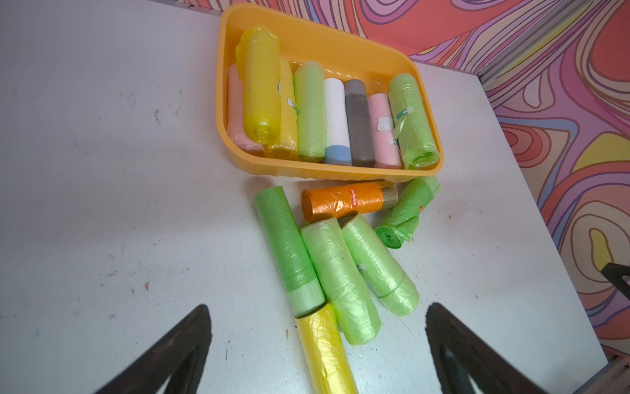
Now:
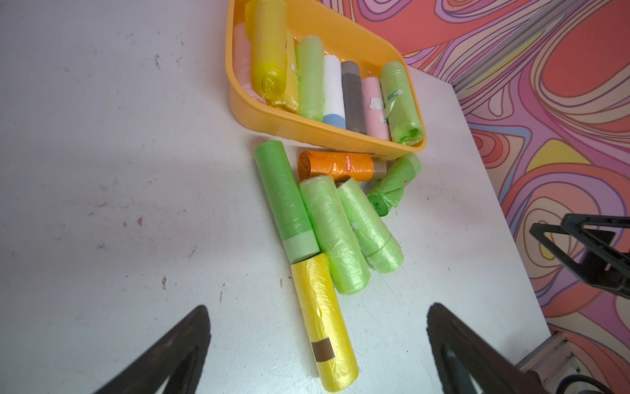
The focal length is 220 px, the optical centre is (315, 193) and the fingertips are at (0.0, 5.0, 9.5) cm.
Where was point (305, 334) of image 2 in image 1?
[312, 389]
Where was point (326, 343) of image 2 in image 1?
out of view
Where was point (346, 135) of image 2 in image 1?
[349, 172]
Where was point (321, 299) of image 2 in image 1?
[326, 358]
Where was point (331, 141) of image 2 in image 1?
[335, 175]
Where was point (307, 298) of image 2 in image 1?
[312, 356]
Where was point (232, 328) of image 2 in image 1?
[238, 387]
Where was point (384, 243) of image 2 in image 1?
[396, 285]
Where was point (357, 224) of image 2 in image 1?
[366, 266]
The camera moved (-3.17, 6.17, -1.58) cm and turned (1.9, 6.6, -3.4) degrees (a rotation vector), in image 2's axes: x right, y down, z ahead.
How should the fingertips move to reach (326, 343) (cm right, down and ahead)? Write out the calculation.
In image 1: out of view, so can't triangulate
Depth by eye: about 23.7 cm
Right of the camera: about 1.1 cm
Down from the camera: about 15.1 cm
From the fingertips = (right, down, depth) - fingertips = (1.1, 15.1, 23.7) - (0.0, 5.0, 9.5) = (1.1, 10.1, 14.2) cm
Between the fingers? no
